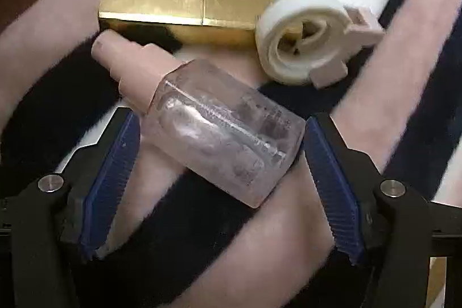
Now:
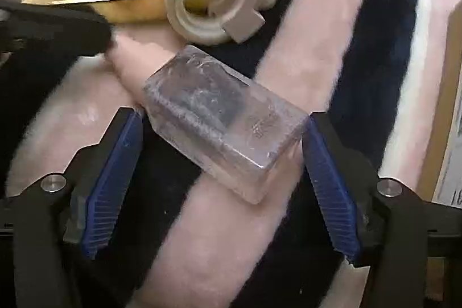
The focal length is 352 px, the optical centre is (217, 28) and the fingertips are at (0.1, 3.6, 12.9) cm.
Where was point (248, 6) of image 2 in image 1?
[339, 58]
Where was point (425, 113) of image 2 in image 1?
out of view
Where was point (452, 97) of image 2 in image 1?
out of view
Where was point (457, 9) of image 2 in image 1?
out of view
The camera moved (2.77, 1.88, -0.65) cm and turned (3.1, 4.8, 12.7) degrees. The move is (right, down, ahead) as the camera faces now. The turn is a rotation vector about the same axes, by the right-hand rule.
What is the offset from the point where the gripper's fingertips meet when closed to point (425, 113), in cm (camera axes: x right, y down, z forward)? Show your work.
In image 1: out of view, so can't triangulate
Depth by eye ≈ 14.3 cm
Right of the camera ≈ 10.0 cm
Down from the camera ≈ 4.0 cm
From the fingertips = (right, down, depth) - fingertips = (10.0, 4.0, 14.3) - (0.1, 3.6, 12.9) = (9.9, 0.4, 1.4) cm
Between the fingers? no
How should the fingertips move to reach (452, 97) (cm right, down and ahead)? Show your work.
In image 1: out of view, so can't triangulate
Depth by eye ≈ 13.1 cm
Right of the camera ≈ 10.6 cm
Down from the camera ≈ 3.1 cm
From the fingertips = (right, down, depth) - fingertips = (10.6, 3.1, 13.1) - (0.1, 3.6, 12.9) = (10.5, -0.5, 0.2) cm
Between the fingers? no
